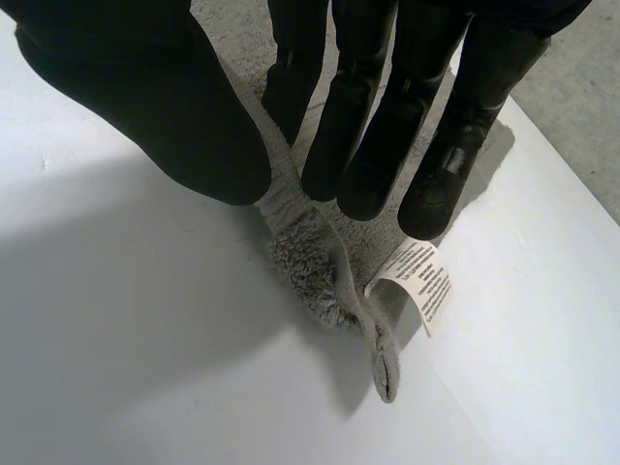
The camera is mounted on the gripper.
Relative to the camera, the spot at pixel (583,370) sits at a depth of 0.241 m.
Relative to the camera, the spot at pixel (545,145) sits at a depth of 0.535 m.
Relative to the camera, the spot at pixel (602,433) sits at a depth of 0.218 m.
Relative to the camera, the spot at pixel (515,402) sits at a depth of 0.191 m.
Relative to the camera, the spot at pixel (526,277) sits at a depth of 0.265 m.
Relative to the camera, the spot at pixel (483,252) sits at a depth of 0.251 m.
